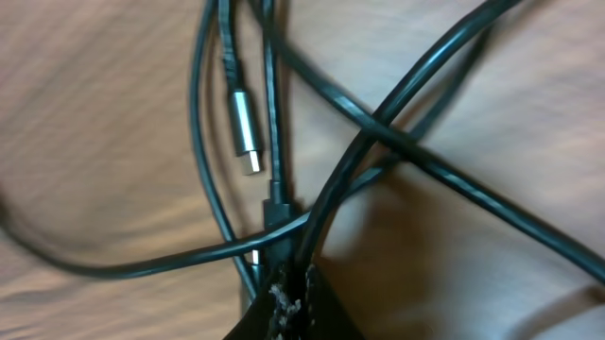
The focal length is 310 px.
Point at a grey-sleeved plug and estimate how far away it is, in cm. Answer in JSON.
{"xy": [244, 128], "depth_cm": 10.7}
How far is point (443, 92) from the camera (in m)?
0.093
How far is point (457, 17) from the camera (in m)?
0.093
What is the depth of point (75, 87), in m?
0.136
